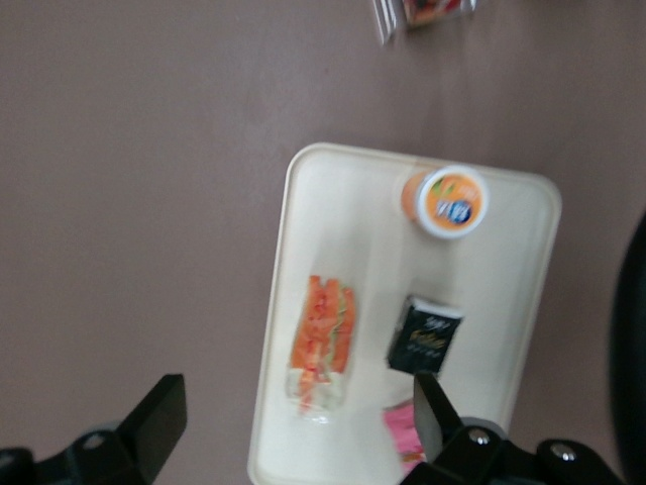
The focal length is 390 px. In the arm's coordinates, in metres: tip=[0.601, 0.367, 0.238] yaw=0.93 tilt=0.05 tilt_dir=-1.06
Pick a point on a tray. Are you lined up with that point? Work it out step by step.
Tray: pixel (346, 229)
Spot straight below the gripper: (323, 256)
Gap right in the image ~ 0.024 m
Gap up in the image ~ 0.025 m
Image right, in the arm's axes = (cos(yaw), sin(yaw)) = (cos(0.93), sin(0.93)) = (0.598, 0.802)
Image up, in the arm's axes = (-sin(yaw), cos(yaw)) = (-0.802, 0.598)
Move = gap right * image right + gap up * image up = 0.024 * (0.598, 0.802) + 0.025 * (-0.802, 0.598) = (-0.006, 0.034) m
New position = tip + move = (0.601, 0.367) + (-0.006, 0.034) = (0.595, 0.401) m
Distance to move = sqrt((-0.006)**2 + 0.034**2) = 0.035 m
Lined up (within 0.02 m)? 0.035 >= 0.02, so no
